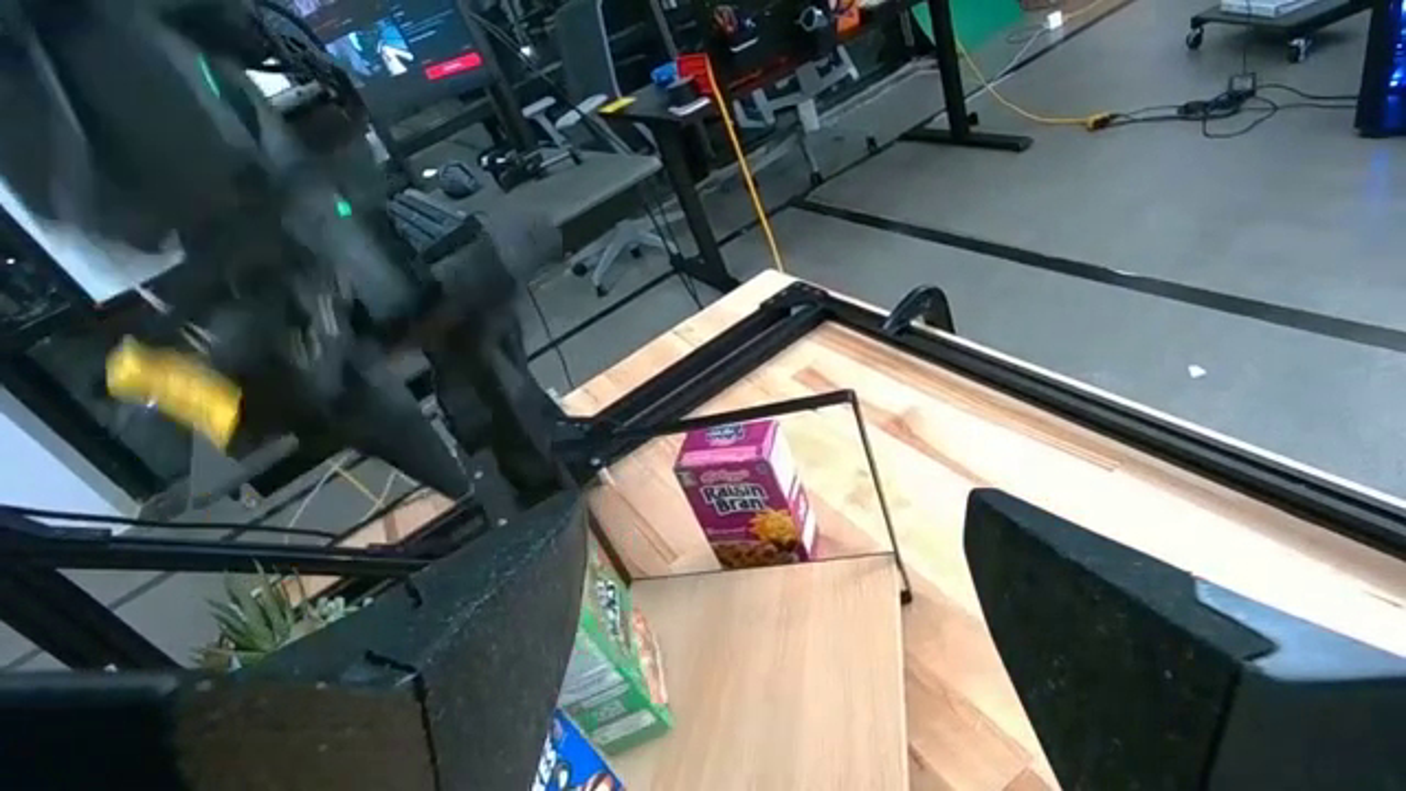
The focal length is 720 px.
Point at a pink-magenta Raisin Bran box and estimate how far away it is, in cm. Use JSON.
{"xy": [734, 469], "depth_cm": 49.5}
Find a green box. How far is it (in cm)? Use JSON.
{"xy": [611, 688], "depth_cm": 40.0}
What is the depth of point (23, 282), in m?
3.086
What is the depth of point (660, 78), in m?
2.909
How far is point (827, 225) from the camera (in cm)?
347.7
